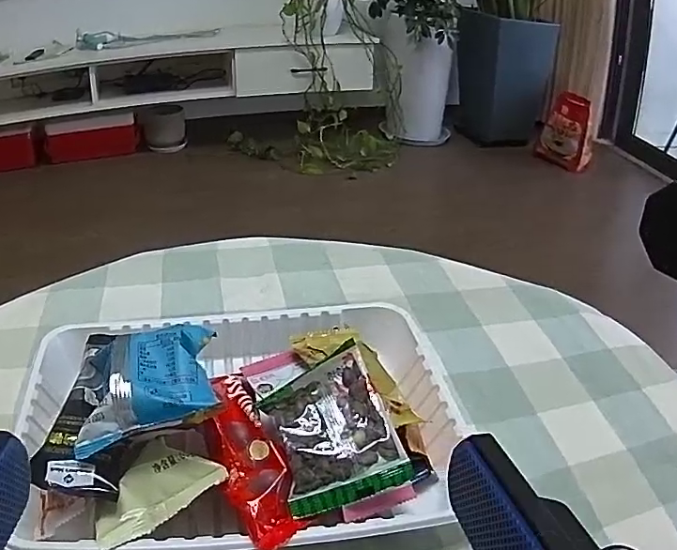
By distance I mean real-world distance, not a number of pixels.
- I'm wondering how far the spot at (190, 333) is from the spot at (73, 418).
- About 8.2 cm.
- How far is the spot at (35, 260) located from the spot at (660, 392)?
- About 147.1 cm.
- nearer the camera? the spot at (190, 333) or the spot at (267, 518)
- The spot at (267, 518).
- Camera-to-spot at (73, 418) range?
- About 29.1 cm.
